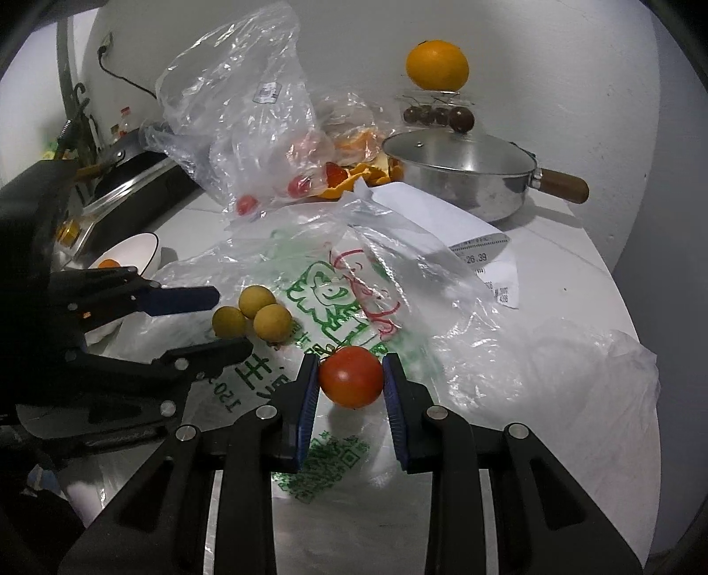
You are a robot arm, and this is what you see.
[INFO] the spot at pixel 394,246 depth value: 152 mm
[INFO] the spot at pixel 566,412 → the spot at pixel 507,364 length: 58 mm
[INFO] range to the spot at pixel 507,364: 114 mm
[INFO] est. distance the spot at pixel 405,86 to the spot at pixel 135,370: 561 mm
[INFO] distant one of the spot at pixel 432,278, the spot at pixel 405,86: the spot at pixel 405,86
[INFO] the spot at pixel 432,278 to the spot at pixel 394,246 straight line: 28 mm
[INFO] depth of the spot at pixel 566,412: 108 mm
[INFO] camera depth of the spot at pixel 289,396: 89 mm
